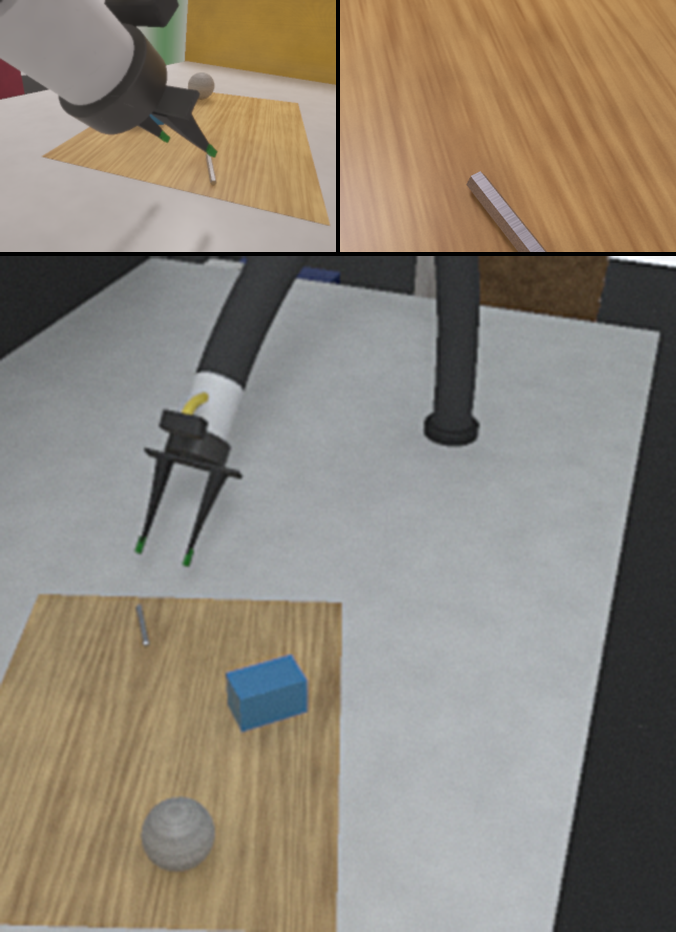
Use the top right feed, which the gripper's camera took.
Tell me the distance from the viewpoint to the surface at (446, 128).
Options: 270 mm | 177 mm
270 mm
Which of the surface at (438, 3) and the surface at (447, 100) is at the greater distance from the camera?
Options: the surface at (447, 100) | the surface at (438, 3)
the surface at (438, 3)
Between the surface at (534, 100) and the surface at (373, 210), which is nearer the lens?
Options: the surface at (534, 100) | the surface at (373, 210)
the surface at (373, 210)
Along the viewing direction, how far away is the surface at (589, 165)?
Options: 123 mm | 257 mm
257 mm
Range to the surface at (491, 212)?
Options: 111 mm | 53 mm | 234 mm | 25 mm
234 mm
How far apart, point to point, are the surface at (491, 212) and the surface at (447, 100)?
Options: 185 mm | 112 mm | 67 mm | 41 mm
67 mm
